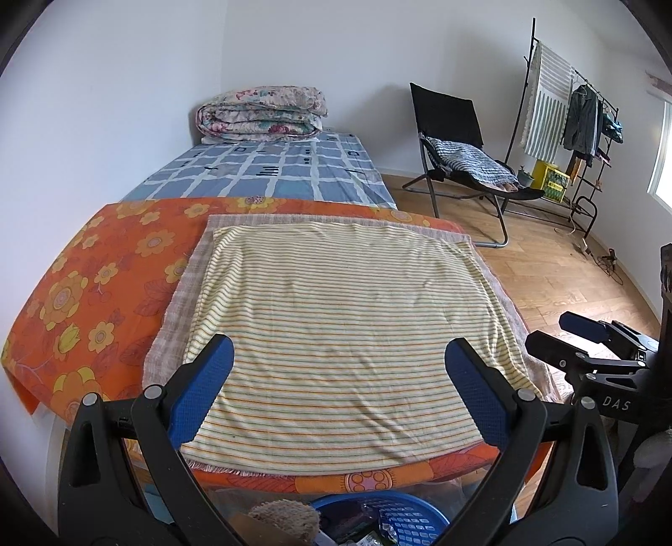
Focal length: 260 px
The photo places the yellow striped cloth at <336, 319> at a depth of 37.5 cm.
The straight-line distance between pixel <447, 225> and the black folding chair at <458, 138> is 108.6 cm.
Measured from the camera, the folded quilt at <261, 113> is 118.4 cm away.
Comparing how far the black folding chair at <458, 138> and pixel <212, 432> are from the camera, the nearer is pixel <212, 432>.
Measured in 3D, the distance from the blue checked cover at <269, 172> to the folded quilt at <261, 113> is 57.3 cm.
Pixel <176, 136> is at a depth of 101.3 cm.
